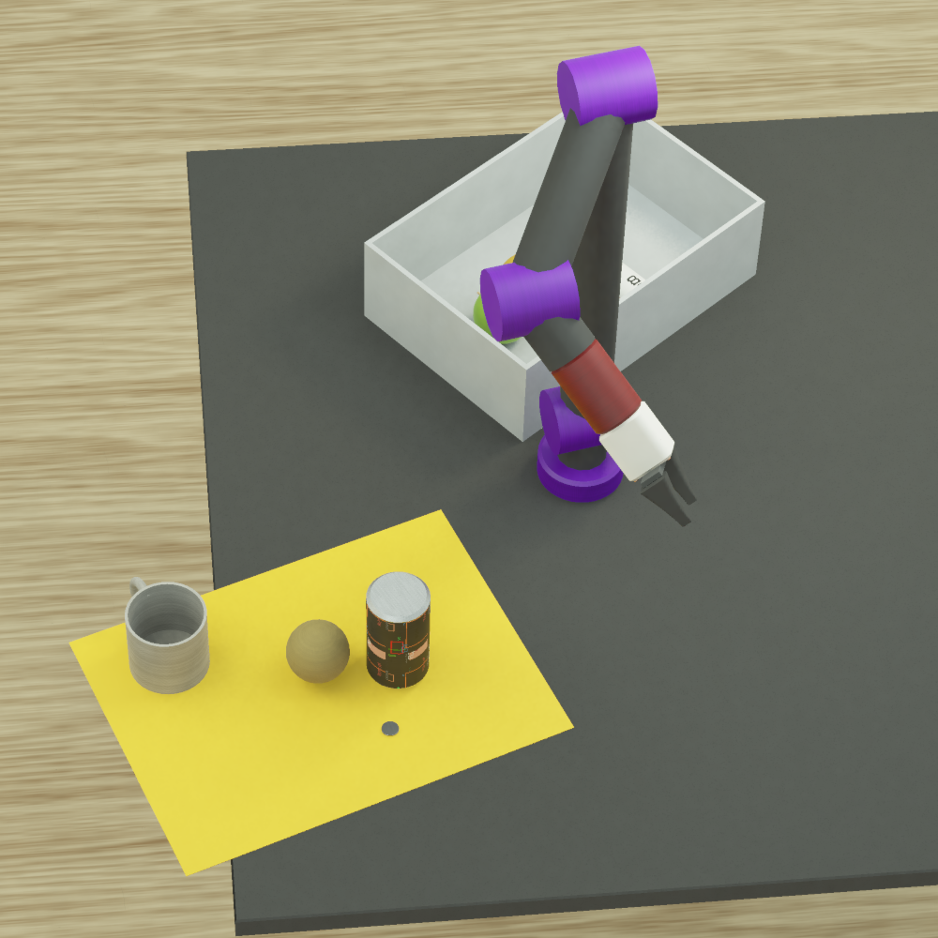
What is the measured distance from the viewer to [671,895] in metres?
3.31

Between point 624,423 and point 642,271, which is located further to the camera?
point 642,271

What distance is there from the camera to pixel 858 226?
3902 mm

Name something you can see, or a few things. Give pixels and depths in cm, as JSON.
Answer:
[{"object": "can", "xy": [398, 629], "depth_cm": 336.7}, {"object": "mug", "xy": [166, 636], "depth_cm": 348.3}]

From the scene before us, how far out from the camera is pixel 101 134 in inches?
206.96

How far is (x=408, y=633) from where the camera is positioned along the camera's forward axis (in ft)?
11.07

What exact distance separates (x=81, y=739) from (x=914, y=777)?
148.1 centimetres

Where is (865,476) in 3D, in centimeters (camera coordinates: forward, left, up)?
(365.3, -43.8, -0.8)

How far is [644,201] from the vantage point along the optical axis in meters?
3.92

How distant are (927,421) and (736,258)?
0.29 metres

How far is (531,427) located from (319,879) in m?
0.63

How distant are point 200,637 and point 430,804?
0.962 ft

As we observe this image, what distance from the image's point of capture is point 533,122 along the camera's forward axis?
5296 millimetres

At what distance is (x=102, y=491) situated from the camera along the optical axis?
4781 millimetres

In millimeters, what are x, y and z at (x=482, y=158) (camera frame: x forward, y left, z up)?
(3962, -16, 372)

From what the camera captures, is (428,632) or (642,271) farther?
(642,271)

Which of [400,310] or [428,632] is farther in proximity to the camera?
[400,310]

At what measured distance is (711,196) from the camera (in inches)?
150.40
